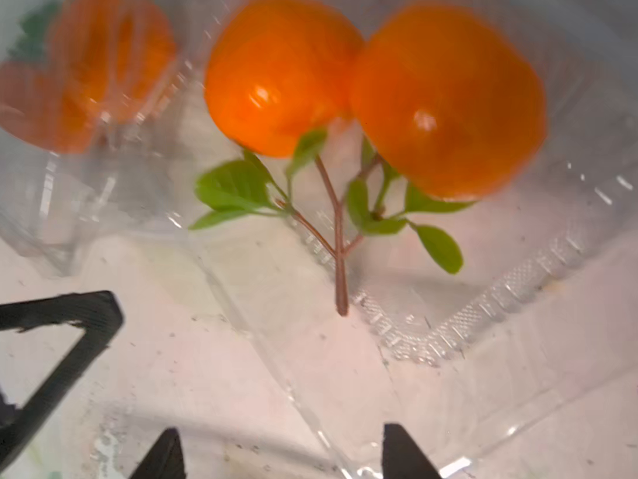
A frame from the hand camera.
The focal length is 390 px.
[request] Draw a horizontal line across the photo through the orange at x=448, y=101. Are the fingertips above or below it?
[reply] In the photo, the fingertips are below the orange at x=448, y=101.
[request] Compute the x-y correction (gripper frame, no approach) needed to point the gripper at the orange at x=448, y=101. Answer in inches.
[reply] Move the gripper 1.9 in to the right and 2.6 in up.
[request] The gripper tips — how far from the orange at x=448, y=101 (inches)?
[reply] 3.8 in in a straight line.
